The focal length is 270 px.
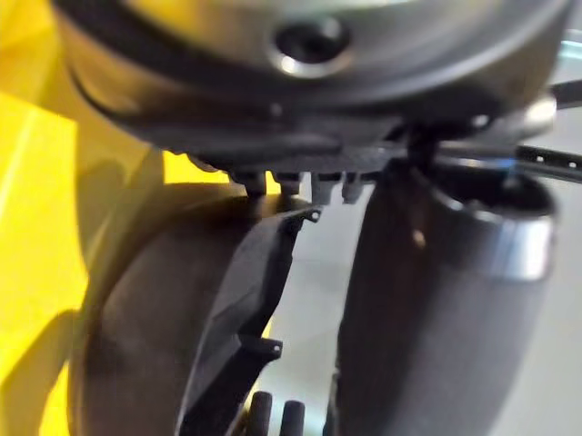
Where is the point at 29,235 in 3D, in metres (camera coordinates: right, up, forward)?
(-0.071, -0.001, 0.070)

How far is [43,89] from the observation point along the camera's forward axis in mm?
65

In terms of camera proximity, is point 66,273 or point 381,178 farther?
point 66,273

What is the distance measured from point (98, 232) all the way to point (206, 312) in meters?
0.047

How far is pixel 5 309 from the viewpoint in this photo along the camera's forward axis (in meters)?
0.067

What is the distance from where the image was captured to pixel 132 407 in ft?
0.251

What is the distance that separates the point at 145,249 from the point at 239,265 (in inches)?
3.79

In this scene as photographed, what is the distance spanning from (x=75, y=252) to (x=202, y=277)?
0.039 meters

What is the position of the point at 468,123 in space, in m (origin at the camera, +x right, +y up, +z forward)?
(0.030, 0.020, 0.050)

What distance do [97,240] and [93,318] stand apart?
0.027 m

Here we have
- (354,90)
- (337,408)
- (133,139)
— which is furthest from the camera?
(133,139)

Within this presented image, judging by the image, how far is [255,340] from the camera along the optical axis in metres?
0.205

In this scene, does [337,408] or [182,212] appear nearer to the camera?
[337,408]

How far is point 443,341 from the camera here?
0.150 ft

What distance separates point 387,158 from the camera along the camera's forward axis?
0.062 m

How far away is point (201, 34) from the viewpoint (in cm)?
4.1

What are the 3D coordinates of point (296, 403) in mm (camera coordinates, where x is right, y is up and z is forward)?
(-4, -111, 176)

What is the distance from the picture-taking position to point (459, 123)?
0.050 m

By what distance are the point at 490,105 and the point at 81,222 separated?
0.357 feet

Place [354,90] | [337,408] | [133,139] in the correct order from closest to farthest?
[354,90] → [337,408] → [133,139]

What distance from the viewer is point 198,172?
0.445 ft

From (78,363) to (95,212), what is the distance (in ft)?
0.168
